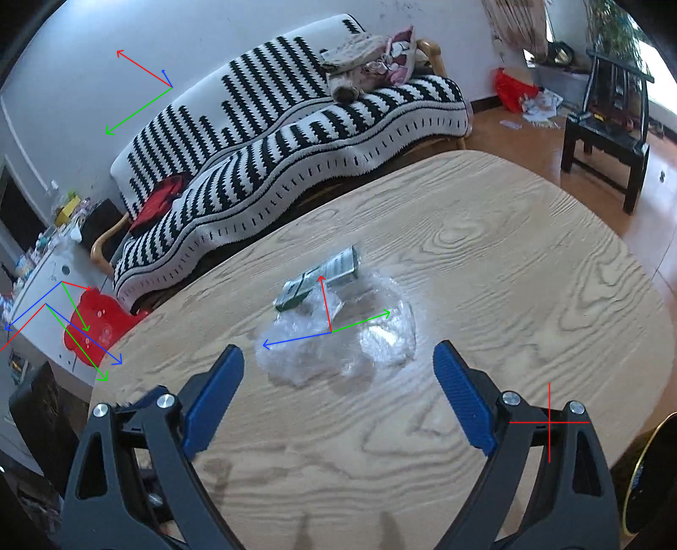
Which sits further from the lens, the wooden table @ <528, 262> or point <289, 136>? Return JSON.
{"value": "point <289, 136>"}
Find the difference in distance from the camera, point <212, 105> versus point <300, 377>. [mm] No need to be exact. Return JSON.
{"value_mm": 694}
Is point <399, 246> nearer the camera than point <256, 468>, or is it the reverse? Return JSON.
{"value": "point <256, 468>"}
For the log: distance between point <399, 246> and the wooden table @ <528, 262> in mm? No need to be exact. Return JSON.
{"value_mm": 164}
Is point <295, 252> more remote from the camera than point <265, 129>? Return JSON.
{"value": false}
